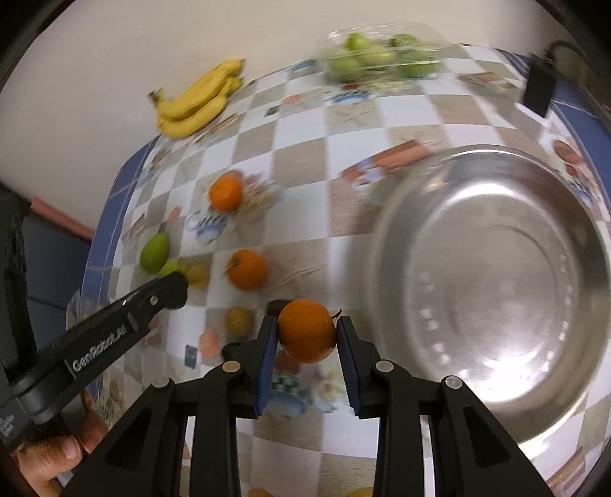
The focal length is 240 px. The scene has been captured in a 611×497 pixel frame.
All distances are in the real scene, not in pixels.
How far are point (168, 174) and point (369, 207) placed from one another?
35.6 cm

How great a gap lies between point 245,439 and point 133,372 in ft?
0.721

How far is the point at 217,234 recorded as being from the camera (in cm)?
25.2

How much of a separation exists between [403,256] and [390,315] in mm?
45

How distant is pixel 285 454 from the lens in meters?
0.152

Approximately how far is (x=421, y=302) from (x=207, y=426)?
0.499 feet

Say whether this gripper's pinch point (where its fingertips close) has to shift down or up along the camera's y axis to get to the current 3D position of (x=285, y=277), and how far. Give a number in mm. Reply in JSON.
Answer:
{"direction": "up", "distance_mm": 24}

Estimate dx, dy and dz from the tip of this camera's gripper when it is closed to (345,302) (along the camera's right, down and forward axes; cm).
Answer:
(3.0, -0.6, 4.8)

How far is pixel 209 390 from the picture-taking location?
0.063 m

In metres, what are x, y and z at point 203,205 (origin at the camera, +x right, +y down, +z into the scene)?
(-0.131, -0.074, 0.278)

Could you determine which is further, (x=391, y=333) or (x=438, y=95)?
(x=438, y=95)

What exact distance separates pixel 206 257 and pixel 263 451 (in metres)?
0.211

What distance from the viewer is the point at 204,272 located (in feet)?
0.745

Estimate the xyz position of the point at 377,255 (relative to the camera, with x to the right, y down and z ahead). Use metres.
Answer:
(0.047, -0.005, 0.146)

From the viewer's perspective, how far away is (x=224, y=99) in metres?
0.332

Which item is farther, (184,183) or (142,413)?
(184,183)

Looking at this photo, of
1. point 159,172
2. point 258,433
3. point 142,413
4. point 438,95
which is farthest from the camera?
point 159,172

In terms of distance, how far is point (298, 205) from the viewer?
0.721 ft

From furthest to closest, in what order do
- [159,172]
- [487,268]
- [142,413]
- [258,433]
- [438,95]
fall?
1. [159,172]
2. [438,95]
3. [258,433]
4. [487,268]
5. [142,413]

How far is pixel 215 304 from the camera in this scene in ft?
0.737

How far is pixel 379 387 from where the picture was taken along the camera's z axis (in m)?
0.071

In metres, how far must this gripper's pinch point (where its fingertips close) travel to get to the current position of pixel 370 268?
0.055

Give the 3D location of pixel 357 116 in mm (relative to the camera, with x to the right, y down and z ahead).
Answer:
(61, -166, 225)

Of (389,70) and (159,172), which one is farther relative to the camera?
(159,172)

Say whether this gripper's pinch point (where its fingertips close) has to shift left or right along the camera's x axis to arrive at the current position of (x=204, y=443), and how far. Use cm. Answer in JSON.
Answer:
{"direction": "left", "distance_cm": 2.7}

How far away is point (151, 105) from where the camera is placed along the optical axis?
383 millimetres

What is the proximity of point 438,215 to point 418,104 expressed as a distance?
0.500 feet
